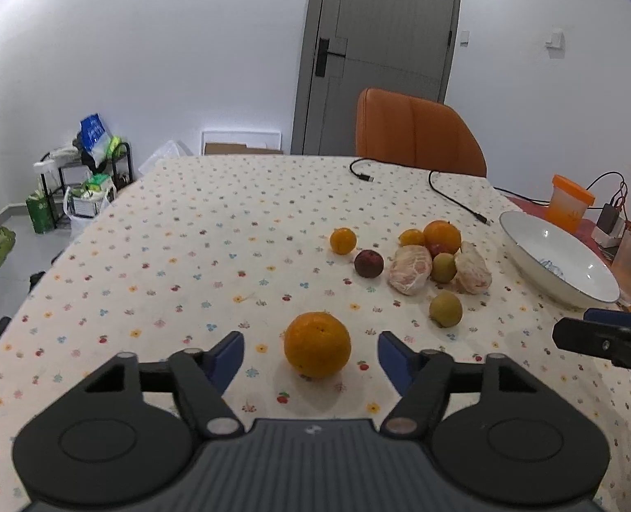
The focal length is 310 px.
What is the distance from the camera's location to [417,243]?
306 millimetres

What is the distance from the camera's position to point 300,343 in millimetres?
163

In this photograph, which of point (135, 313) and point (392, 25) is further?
point (392, 25)

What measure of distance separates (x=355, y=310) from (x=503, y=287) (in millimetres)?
175

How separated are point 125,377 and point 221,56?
175.9 cm

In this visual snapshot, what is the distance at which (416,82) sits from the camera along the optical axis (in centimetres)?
152.9

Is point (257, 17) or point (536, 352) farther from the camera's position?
point (257, 17)

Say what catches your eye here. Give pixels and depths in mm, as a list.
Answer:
- cluttered rack (85,183): 1295 mm
- yellow-green fruit (445,308): 217 mm
- big orange (316,346): 161 mm
- orange chair (413,129): 739 mm
- dark plum (368,263): 261 mm

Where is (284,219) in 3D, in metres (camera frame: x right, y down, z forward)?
(-0.034, -0.041, 0.339)

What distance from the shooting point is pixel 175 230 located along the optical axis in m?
0.293

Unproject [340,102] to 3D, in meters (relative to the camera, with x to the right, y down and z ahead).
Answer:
(0.141, -0.872, 1.569)

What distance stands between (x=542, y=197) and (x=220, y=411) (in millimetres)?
1292

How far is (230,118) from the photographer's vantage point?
1553 millimetres

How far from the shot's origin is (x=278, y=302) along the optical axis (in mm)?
227

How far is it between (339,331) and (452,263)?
0.482ft

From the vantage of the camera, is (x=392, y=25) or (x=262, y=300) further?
(x=392, y=25)

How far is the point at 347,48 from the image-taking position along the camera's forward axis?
54.89 inches

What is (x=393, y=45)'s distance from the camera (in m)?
1.395
